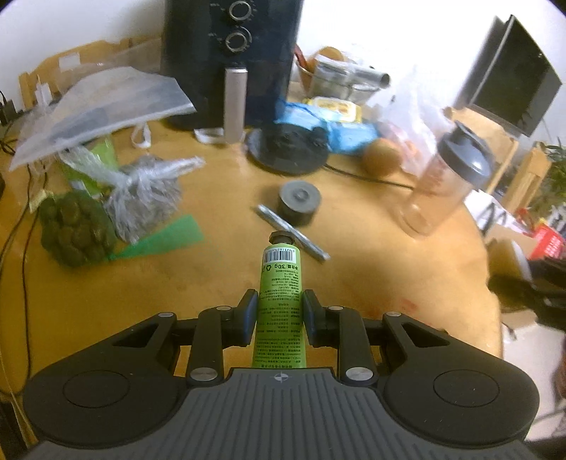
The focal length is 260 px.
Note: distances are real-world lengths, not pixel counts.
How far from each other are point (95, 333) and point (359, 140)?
1.649ft

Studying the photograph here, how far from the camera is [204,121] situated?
1.329ft

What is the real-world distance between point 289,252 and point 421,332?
0.087 meters

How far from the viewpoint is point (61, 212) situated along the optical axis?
0.240 m

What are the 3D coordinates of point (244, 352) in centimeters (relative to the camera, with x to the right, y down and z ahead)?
(-4.2, 11.6, 24.8)

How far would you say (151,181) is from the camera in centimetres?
30.7

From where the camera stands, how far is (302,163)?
404mm

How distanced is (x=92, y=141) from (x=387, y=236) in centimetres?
43.0

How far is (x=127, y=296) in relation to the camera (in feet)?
0.815

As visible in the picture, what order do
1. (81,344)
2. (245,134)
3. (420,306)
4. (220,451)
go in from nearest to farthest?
(220,451) < (81,344) < (420,306) < (245,134)

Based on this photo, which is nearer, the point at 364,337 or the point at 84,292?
the point at 364,337

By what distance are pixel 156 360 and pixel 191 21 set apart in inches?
15.82

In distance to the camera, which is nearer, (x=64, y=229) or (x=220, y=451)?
(x=220, y=451)

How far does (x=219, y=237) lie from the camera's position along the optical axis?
1.042 ft

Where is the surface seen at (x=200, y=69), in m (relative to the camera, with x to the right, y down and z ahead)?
(-0.130, -0.255, 0.324)

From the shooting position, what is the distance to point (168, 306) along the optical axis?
0.256m

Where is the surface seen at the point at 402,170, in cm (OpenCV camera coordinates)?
(22.9, -13.5, 47.6)

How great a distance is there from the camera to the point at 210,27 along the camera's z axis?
0.269 meters

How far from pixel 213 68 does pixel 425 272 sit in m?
0.442

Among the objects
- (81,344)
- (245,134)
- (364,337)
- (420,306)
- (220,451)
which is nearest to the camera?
(220,451)

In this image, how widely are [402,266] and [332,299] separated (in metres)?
0.125

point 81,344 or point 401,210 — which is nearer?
point 81,344

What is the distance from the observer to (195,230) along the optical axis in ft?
1.035
